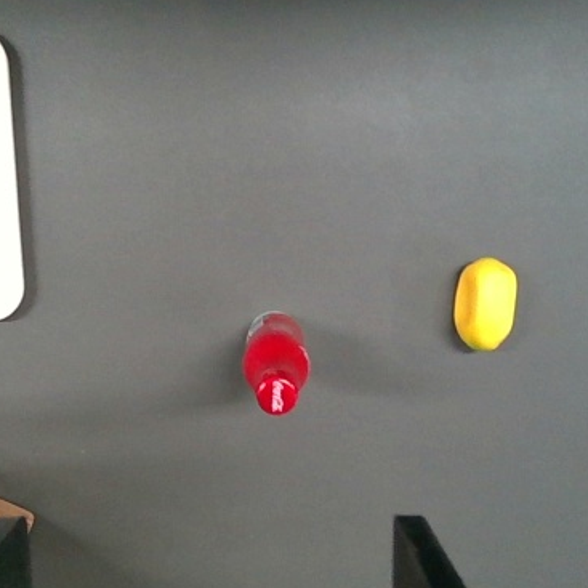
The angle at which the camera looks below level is 81 deg.
